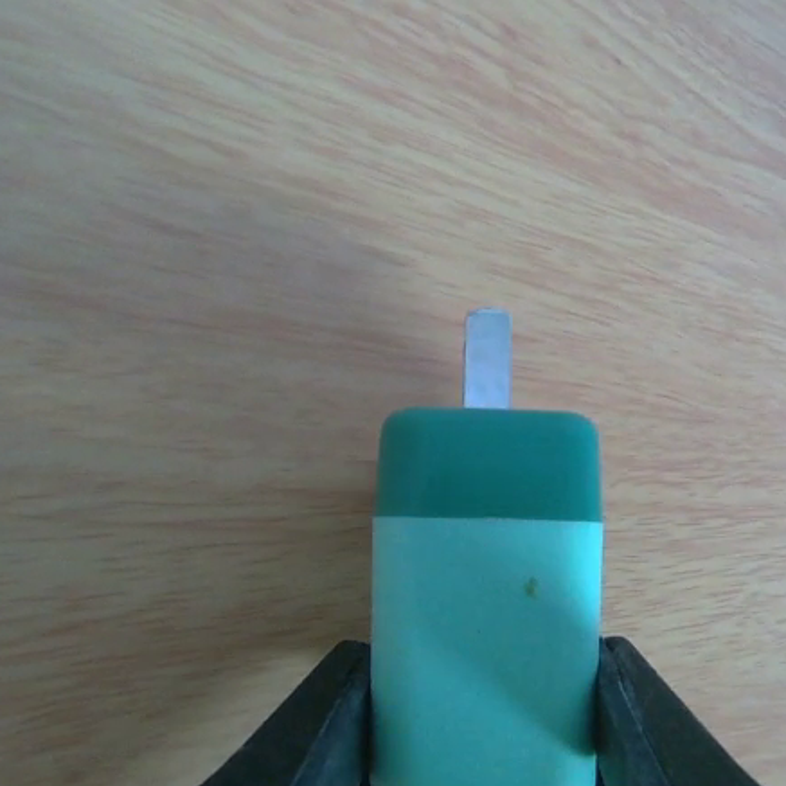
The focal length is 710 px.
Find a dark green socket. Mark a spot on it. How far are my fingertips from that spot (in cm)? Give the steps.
Where the fingertips would meet: at (482, 675), depth ≈ 9.5 cm
Dark green socket: at (454, 463), depth ≈ 8.2 cm
Ahead = object depth - fingertip depth = 8.2 - 9.5 = -1.3 cm
Right of the fingertips ≈ -0.3 cm
Down from the fingertips ≈ -3.0 cm
Distance = sqrt(ahead^2 + right^2 + down^2) = sqrt((-1.3)^2 + (-0.3)^2 + (-3.0)^2) = 3.3 cm
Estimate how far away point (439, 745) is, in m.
0.08
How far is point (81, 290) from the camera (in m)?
0.10
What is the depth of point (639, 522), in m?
0.15
